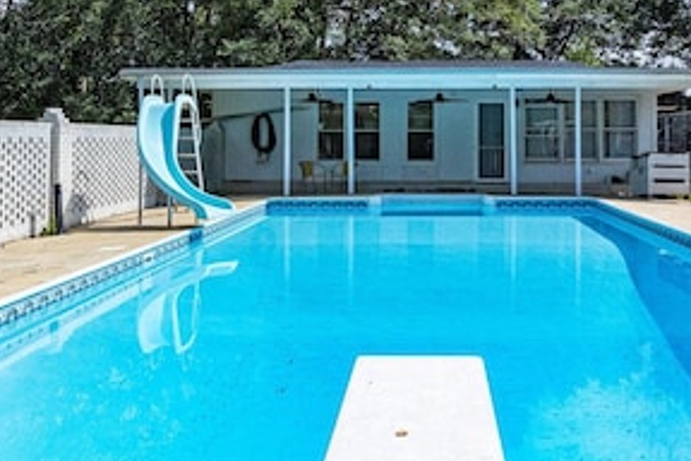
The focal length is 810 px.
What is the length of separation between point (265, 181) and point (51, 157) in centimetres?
711

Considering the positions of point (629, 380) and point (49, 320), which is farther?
point (49, 320)

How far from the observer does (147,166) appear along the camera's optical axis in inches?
427

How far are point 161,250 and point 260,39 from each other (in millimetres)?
12748

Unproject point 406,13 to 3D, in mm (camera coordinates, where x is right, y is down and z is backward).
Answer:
(1700, -6051, -21936)

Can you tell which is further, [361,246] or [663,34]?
[663,34]

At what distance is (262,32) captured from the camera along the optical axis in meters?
21.1

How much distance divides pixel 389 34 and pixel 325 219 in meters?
10.3

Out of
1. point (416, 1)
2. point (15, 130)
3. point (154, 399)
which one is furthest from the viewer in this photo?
point (416, 1)

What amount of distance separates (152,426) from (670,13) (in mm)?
25550

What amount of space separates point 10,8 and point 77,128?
11228 mm

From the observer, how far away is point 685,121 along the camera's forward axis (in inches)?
754

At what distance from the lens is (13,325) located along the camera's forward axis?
6215 millimetres

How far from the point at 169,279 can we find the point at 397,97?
9.54m

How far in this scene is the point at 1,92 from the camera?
21.0 metres

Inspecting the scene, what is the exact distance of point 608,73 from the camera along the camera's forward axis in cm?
1351

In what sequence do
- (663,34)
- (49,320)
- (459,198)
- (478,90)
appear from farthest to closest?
(663,34) > (478,90) > (459,198) > (49,320)

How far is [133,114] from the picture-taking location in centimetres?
2049

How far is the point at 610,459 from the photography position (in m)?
3.80

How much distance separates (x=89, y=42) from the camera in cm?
2129

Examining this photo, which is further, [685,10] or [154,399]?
[685,10]

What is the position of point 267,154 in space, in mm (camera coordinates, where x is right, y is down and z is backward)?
(-1648, -1666, -17613)

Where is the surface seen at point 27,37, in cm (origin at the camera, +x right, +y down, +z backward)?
(-789, -488, -2065)
